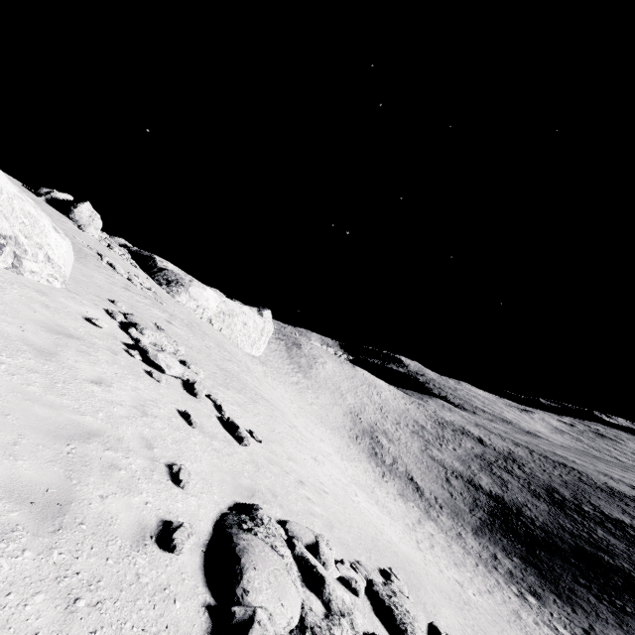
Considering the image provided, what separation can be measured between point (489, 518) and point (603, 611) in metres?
14.2

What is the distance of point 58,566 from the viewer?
10.5 feet

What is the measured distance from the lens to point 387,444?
173ft

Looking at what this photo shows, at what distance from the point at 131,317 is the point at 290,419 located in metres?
15.2

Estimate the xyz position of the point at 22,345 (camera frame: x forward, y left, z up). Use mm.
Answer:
(6289, 5847, -560)

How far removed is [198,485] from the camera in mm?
6531

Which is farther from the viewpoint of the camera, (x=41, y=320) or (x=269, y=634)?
(x=41, y=320)

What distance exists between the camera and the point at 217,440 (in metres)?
9.59

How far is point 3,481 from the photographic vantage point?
11.8ft

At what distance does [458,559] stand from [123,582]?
35175 millimetres

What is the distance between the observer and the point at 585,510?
5144cm

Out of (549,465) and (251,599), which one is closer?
(251,599)

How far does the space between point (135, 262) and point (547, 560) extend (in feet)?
194

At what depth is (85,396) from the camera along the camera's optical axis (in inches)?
249

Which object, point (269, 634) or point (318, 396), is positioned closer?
point (269, 634)

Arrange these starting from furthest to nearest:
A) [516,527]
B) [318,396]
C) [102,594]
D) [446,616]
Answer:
[318,396], [516,527], [446,616], [102,594]

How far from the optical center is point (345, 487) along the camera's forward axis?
19.4 metres

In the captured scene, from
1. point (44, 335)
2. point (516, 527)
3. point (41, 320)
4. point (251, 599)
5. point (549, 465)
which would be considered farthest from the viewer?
point (549, 465)

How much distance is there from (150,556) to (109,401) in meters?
3.77

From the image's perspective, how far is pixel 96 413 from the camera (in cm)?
609

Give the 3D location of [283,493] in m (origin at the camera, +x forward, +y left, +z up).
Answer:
(9.91, 1.07, -5.49)

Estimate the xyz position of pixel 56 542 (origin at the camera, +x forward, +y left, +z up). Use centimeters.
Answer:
(342, 282, -242)

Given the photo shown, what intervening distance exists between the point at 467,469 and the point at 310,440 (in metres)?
44.9
